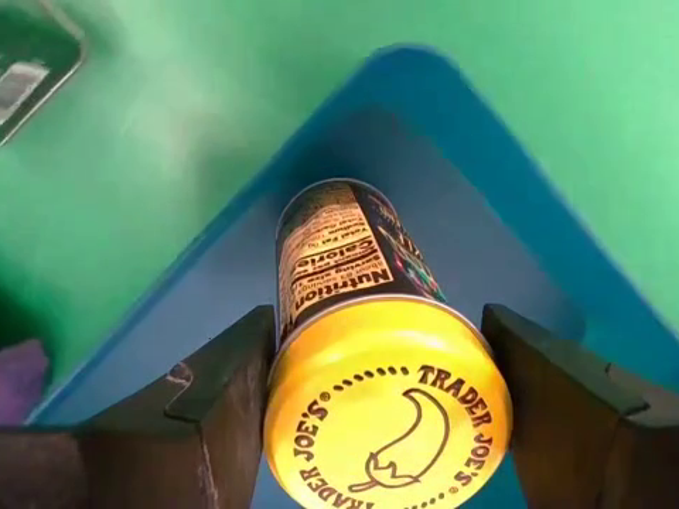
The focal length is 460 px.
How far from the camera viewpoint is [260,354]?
8.3 centimetres

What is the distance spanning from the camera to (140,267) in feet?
0.677

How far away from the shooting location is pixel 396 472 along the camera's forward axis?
0.291ft

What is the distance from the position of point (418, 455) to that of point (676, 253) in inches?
8.13

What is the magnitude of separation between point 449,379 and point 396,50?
9.1 cm

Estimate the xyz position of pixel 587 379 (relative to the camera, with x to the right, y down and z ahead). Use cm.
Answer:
(3.9, 1.9, 7.1)

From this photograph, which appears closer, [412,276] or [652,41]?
[412,276]

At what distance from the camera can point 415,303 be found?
8.7 cm

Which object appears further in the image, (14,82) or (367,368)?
(14,82)

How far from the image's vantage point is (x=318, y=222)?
0.139 meters

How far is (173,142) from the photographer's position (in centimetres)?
19.2

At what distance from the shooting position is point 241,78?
7.36 inches

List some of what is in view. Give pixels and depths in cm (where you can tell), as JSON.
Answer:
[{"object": "yellow-lidded glass spice jar", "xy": [382, 369]}, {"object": "blue plastic bin", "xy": [488, 255], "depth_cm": 21.4}]

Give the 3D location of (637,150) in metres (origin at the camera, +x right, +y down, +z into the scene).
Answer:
(0.136, -0.048, 0.206)

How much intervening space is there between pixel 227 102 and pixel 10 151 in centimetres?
9.1

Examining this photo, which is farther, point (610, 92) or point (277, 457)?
point (610, 92)

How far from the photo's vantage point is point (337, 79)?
0.623ft

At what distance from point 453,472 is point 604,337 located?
157 mm
